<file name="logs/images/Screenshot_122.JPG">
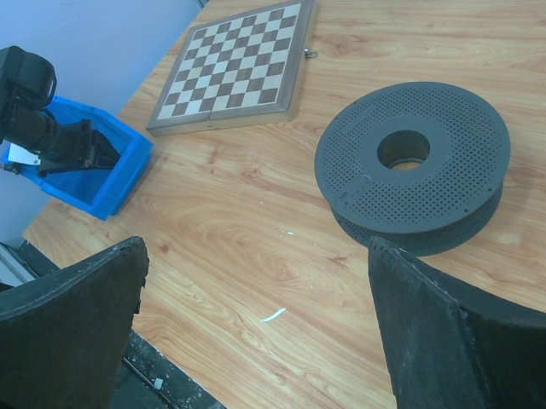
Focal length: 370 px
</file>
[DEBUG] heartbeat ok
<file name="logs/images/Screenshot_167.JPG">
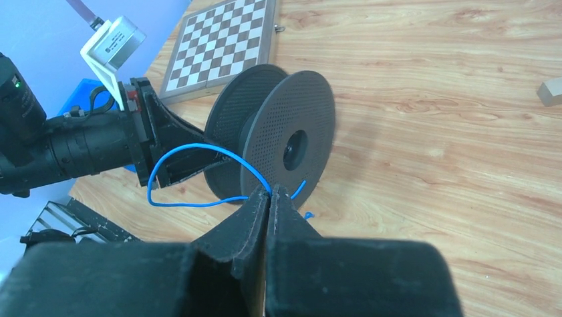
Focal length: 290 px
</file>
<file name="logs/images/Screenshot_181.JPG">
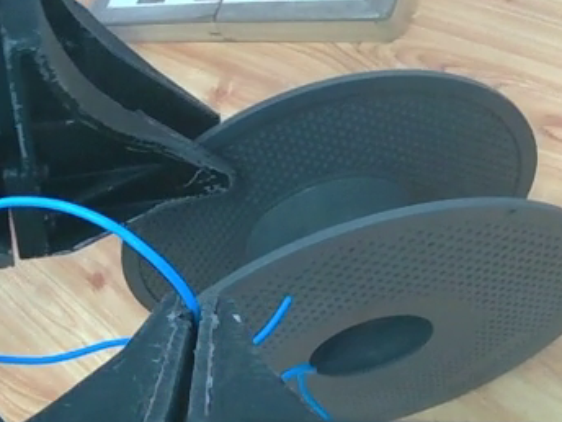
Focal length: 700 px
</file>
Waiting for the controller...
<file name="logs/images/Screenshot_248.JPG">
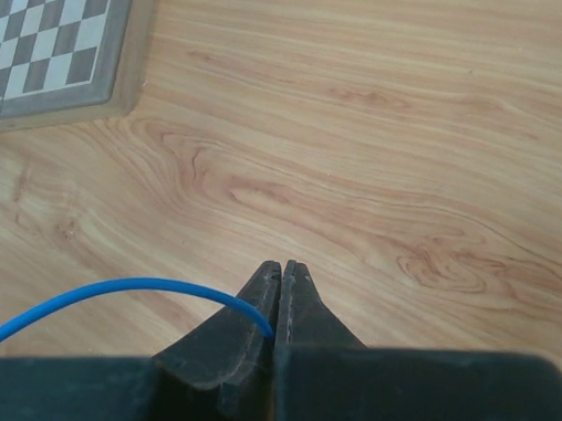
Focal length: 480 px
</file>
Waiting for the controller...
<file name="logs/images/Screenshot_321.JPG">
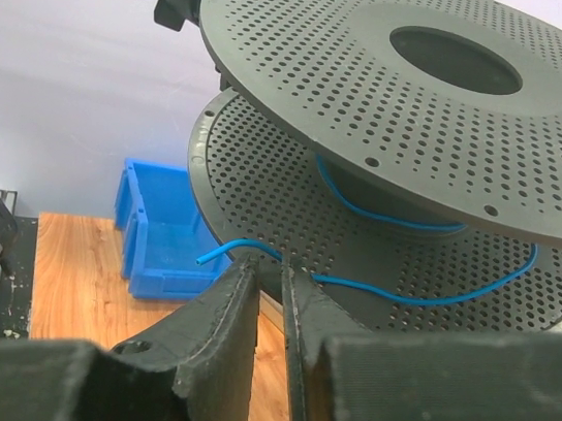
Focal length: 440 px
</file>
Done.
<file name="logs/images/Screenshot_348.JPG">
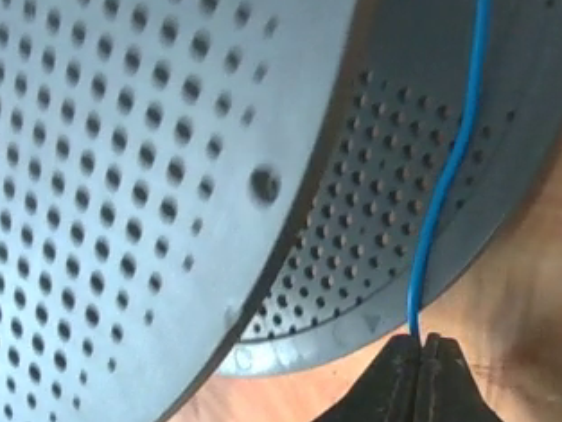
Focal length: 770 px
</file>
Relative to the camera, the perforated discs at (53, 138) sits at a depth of 4.3 in.
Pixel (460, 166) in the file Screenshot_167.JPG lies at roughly 14.8 in from the camera.
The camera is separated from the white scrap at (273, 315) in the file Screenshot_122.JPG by 16.9 in.
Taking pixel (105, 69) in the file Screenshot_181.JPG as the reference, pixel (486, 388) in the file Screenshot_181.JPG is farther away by 4.9 in.
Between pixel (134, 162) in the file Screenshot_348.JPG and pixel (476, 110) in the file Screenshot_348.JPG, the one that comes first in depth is pixel (134, 162) in the file Screenshot_348.JPG.
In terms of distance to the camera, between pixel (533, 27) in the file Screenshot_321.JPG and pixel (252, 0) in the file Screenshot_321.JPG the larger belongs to pixel (533, 27) in the file Screenshot_321.JPG.
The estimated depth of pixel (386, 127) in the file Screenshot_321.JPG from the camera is 4.7 in.
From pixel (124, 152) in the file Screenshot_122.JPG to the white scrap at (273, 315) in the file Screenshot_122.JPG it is 14.2 in.
